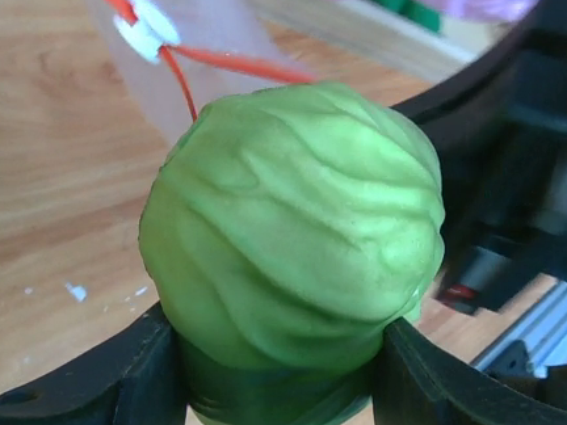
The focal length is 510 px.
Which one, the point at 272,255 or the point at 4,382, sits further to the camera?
the point at 4,382

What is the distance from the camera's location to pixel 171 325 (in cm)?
11.4

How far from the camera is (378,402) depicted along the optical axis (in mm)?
123

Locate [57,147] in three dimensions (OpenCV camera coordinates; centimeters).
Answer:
(-14.3, -4.1, 32.6)

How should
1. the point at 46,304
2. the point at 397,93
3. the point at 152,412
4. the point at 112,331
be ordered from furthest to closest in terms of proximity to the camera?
1. the point at 397,93
2. the point at 112,331
3. the point at 46,304
4. the point at 152,412

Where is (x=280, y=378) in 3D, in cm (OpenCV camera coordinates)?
(-0.1, 3.6, 11.0)

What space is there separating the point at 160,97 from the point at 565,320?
654 mm

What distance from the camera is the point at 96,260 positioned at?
0.33 metres

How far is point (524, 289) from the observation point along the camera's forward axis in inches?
6.40

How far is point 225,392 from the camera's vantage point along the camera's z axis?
0.11m

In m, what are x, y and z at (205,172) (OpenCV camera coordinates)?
(-0.016, -0.008, 0.108)

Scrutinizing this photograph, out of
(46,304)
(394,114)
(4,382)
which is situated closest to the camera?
(394,114)

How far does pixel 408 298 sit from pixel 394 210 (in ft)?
0.06

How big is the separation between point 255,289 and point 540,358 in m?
0.68

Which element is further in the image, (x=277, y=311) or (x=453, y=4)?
(x=453, y=4)

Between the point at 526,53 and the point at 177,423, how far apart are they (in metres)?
0.13

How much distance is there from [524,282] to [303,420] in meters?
0.09

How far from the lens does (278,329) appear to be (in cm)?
10.3

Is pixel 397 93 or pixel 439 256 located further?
pixel 397 93

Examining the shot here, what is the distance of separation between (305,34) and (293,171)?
1.361 ft

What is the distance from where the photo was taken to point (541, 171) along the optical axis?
0.13 meters

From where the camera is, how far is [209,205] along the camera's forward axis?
105 millimetres

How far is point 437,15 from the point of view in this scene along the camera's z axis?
559 millimetres
